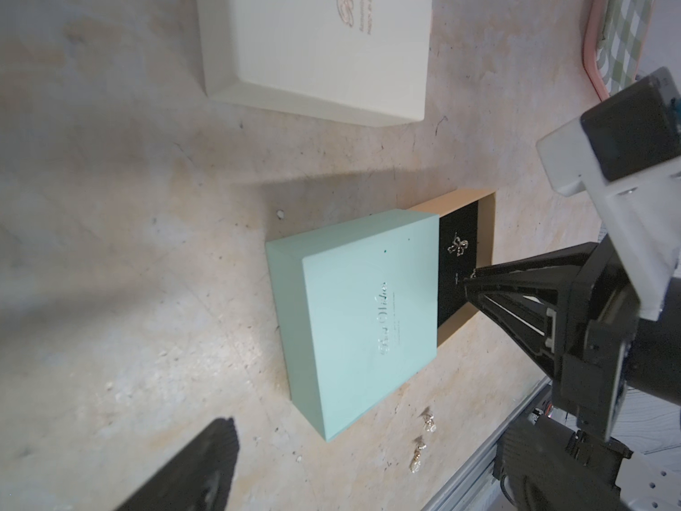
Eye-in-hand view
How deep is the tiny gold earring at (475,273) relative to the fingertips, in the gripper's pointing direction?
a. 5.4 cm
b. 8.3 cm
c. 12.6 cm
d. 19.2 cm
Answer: c
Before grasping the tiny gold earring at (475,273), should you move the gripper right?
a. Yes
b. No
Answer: a
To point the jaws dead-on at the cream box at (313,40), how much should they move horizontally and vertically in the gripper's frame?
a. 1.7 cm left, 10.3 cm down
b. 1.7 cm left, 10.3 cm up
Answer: b
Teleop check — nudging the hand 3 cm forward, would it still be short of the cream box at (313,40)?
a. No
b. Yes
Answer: b
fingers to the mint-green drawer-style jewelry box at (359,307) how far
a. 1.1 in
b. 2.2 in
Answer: b
